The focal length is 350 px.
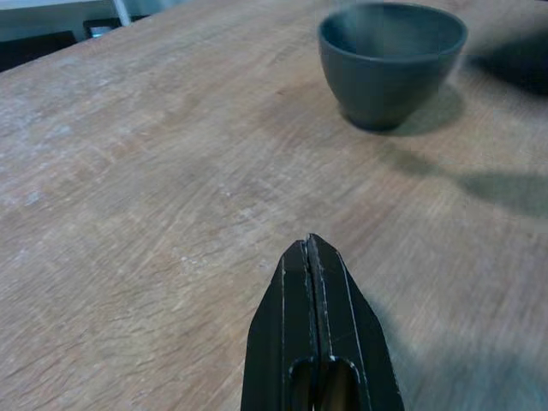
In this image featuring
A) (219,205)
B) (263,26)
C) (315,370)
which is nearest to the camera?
(315,370)

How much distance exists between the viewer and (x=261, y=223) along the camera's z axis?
20.3cm

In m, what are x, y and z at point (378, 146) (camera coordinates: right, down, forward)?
(0.072, -0.041, 0.244)

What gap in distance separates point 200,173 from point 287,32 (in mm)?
238

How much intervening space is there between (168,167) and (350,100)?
0.134 meters

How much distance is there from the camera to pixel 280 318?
7.3 cm

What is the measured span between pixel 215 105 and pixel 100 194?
0.120 meters

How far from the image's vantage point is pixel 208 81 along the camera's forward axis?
0.322 metres

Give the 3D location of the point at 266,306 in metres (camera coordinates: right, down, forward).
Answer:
(-0.002, 0.023, 0.078)

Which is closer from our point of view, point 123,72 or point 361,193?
point 361,193

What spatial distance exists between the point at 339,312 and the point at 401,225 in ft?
0.444

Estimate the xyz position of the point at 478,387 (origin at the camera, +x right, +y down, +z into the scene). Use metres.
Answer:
(0.082, 0.074, 0.139)

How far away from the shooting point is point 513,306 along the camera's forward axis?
6.30 inches

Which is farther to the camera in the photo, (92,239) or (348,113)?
(348,113)

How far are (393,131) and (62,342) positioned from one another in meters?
0.241

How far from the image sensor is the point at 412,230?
19.3 centimetres

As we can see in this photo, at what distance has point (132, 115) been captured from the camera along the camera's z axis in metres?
0.291

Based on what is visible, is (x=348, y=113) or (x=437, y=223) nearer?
(x=437, y=223)

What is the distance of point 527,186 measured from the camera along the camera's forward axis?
0.692 ft

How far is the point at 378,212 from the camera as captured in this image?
0.204m

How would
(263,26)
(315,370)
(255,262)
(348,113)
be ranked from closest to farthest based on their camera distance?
(315,370)
(255,262)
(348,113)
(263,26)

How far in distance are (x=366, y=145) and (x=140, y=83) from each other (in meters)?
0.222

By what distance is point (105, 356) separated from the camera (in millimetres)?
155
